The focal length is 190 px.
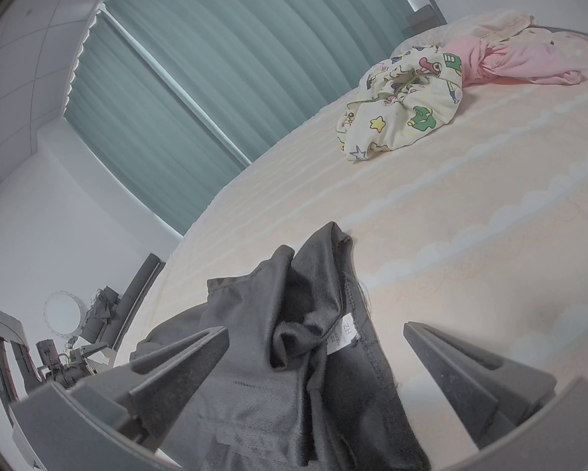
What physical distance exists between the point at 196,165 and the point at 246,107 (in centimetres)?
76.8

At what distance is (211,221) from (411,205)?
770mm

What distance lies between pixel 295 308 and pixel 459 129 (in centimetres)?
25.7

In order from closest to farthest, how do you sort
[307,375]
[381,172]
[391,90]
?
1. [307,375]
2. [381,172]
3. [391,90]

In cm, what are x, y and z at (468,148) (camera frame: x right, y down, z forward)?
(16.7, -8.4, 12.8)

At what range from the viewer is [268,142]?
4.989 ft

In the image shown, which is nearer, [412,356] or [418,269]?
[412,356]

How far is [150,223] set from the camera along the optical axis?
2.158m

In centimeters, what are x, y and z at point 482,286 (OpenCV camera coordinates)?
(10.2, 2.8, 7.3)

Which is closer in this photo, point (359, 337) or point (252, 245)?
point (359, 337)

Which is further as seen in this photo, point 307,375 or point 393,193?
point 393,193

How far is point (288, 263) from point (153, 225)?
2725 millimetres

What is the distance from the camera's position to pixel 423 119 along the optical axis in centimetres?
18.8

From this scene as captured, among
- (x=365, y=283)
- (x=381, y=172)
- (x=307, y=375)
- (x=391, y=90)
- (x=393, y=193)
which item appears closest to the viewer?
(x=307, y=375)

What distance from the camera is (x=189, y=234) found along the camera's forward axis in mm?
1036

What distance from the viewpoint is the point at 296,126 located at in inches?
55.40

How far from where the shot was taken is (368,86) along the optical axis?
0.288 meters

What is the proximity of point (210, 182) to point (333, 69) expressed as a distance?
1501 mm

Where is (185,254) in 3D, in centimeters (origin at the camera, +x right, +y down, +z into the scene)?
(-44.4, 7.5, 72.1)

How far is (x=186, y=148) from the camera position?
63.37 inches

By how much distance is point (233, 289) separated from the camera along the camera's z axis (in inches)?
8.09

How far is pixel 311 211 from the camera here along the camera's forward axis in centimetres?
25.3

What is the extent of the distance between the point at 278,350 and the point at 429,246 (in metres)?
0.120
